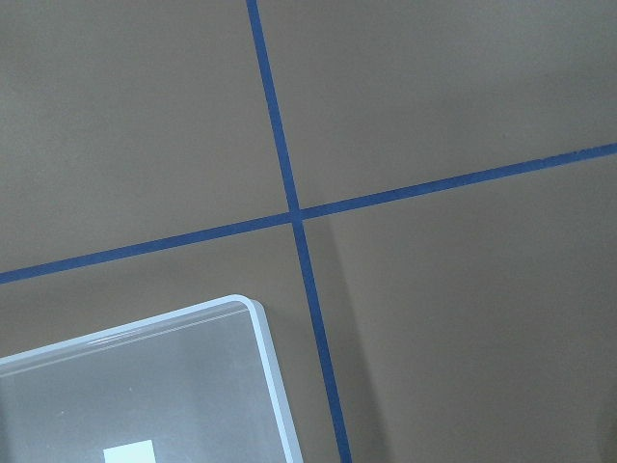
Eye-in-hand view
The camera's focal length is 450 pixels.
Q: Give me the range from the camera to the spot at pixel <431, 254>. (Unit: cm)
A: The camera is separated from the spot at pixel <431, 254> by 40.9 cm.
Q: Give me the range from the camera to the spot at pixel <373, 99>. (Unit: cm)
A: The camera is separated from the spot at pixel <373, 99> by 42.2 cm.
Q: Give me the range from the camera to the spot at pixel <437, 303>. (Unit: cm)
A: The camera is separated from the spot at pixel <437, 303> by 40.5 cm.
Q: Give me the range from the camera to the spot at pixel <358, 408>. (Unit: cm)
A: The camera is separated from the spot at pixel <358, 408> by 40.0 cm.
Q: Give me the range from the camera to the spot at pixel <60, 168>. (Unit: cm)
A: The camera is separated from the spot at pixel <60, 168> by 42.4 cm.
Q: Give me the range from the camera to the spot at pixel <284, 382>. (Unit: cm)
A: The camera is separated from the spot at pixel <284, 382> by 40.3 cm.
